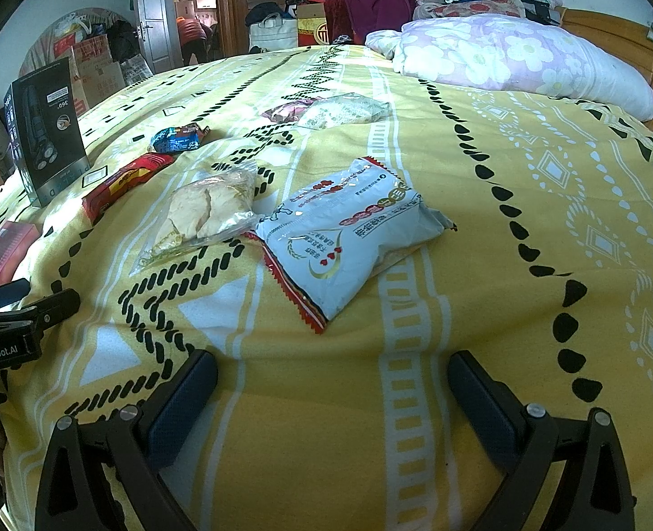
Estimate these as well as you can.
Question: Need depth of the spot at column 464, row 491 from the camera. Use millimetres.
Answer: 65 millimetres

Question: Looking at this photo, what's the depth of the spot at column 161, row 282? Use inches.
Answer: 5.3 inches

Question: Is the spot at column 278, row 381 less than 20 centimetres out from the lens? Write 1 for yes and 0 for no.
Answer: 1

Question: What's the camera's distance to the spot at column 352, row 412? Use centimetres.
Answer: 9.2 centimetres

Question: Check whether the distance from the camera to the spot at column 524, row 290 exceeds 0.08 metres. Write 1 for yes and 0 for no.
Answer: 1

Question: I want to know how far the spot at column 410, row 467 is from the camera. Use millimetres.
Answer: 75 millimetres

